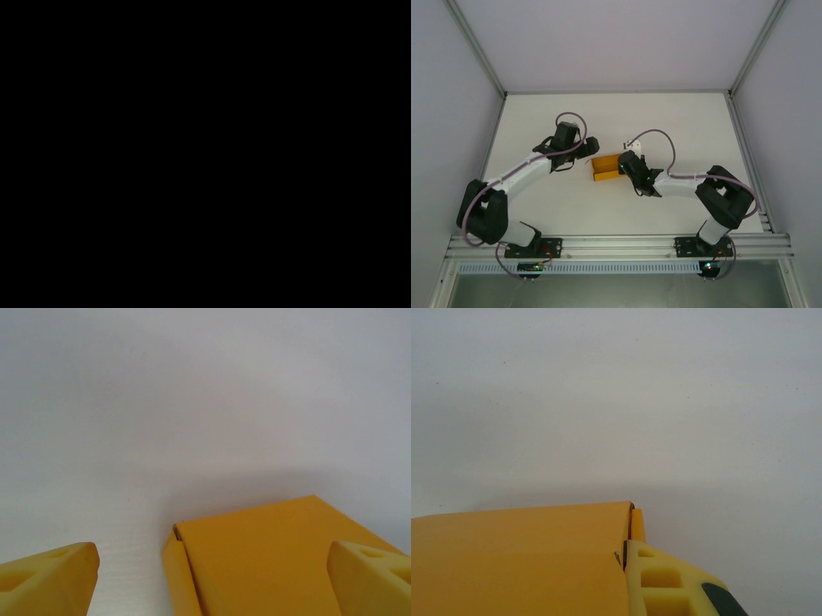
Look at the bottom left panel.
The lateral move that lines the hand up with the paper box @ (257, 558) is 3.1cm right.
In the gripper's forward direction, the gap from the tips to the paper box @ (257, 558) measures 4.7cm.
